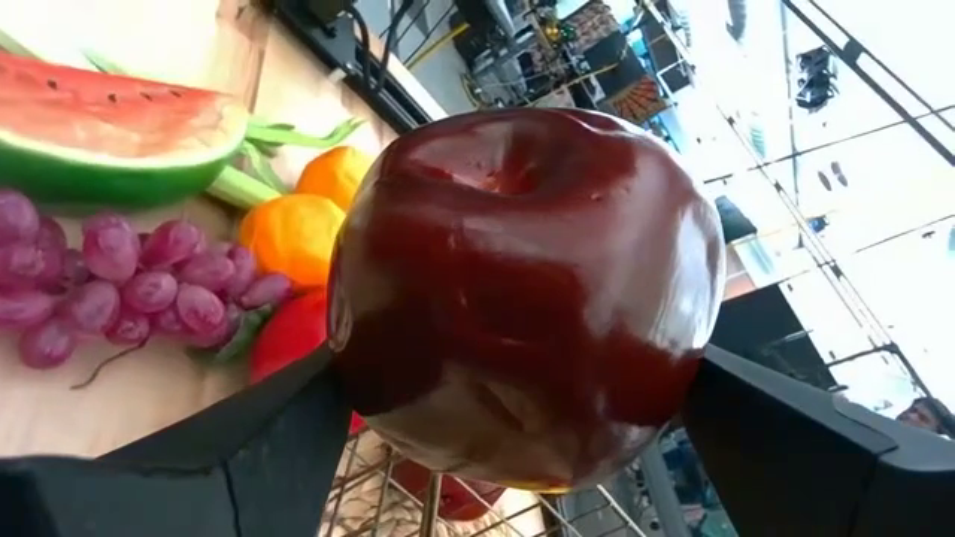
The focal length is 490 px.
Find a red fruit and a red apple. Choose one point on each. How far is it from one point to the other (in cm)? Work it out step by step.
Red fruit: pixel (463, 507), depth ≈ 30.2 cm
Red apple: pixel (525, 285), depth ≈ 6.9 cm
Gap in the image plane ≈ 14.6 cm
Depth gap = 30.2 - 6.9 = 23.3 cm
Total distance = √(gap in the image plane² + depth gap²) = √(14.6² + 23.3²) = 27.5 cm
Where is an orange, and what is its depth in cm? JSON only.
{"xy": [290, 225], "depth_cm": 27.1}
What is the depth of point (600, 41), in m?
4.381
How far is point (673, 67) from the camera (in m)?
4.217
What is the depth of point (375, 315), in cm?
7.9
